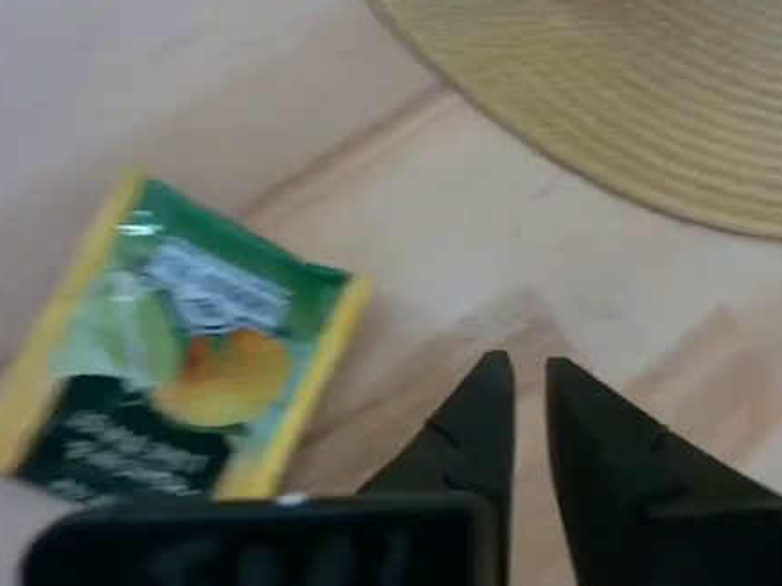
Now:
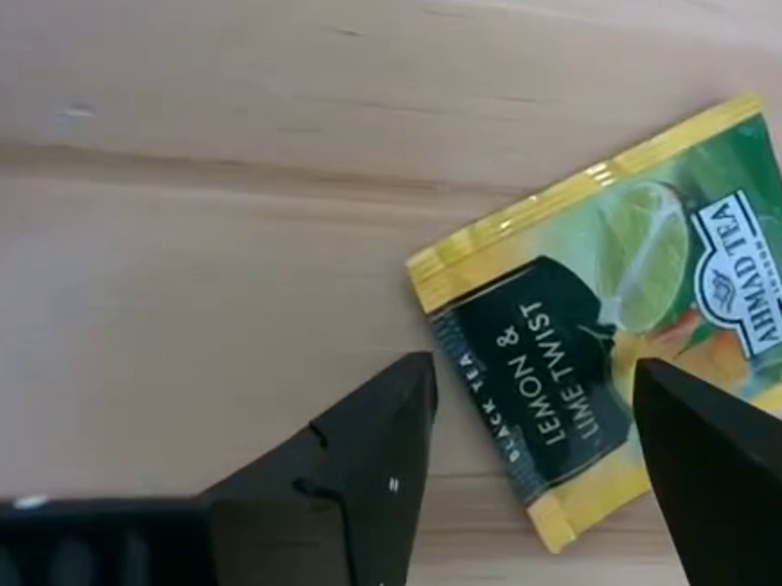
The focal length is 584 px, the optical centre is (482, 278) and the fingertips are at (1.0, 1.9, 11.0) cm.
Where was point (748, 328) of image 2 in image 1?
[251, 316]
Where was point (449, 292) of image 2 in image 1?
[4, 452]
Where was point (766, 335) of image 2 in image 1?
[271, 310]
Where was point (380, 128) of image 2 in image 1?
out of view
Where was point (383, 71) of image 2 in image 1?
out of view
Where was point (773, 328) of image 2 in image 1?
[268, 303]
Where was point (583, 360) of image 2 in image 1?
[146, 425]
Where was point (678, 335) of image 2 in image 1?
[204, 358]
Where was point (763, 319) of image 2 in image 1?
[254, 303]
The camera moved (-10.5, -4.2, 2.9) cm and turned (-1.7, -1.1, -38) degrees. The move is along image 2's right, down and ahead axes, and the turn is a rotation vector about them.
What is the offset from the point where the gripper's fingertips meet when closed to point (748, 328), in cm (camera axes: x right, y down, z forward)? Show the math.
Same point in image 1: (251, 316)
Lens distortion: small
With the camera's turn undone = (251, 316) rotated by (1.7, 1.1, 38) degrees = (293, 154)
Parallax in x = 293 - 748 = -455 px
Pixels from centre = 293 - 482 = -189 px
Depth = (focal length × move right - pixels from centre × move ahead) / parallax = (584 × (-10.5) - (-189) × 2.9) / (-455) = (-6132 - (-548.1)) / (-455) = -5583.9 / (-455) = 12.3 cm
Right of the camera = (x - centre x) × depth / focal length = (748 - 482) × 12.3 / 584 = 5.6 cm
Down from the camera = (y - centre y) × depth / focal length = (328 - 278) × 12.3 / 584 = 1.1 cm
Offset = (right, down, depth) - fingertips = (5.6, 1.1, 12.3) - (1.0, 1.9, 11.0) = (4.6, -0.8, 1.3) cm
Between the fingers? no
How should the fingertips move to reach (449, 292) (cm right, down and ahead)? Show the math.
Same point in image 1: (4, 452)
Lens distortion: small
With the camera's turn undone = (4, 452) rotated by (1.7, 1.1, 38) degrees = (22, 111)
Parallax in x = 22 - 449 = -427 px
Pixels from centre = 22 - 482 = -460 px
Depth = (focal length × move right - pixels from centre × move ahead) / parallax = (584 × (-10.5) - (-460) × 2.9) / (-427) = (-6132 - (-1334)) / (-427) = -4798 / (-427) = 11.2 cm
Right of the camera = (x - centre x) × depth / focal length = (449 - 482) × 11.2 / 584 = -0.6 cm
Down from the camera = (y - centre y) × depth / focal length = (292 - 278) × 11.2 / 584 = 0.3 cm
Offset = (right, down, depth) - fingertips = (-0.6, 0.3, 11.2) - (1.0, 1.9, 11.0) = (-1.6, -1.6, 0.2) cm
Between the fingers? maybe
